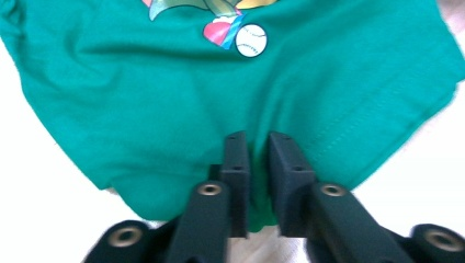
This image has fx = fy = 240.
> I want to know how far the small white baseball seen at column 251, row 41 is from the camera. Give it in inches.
5.1 inches
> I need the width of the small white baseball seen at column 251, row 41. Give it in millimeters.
16 millimeters
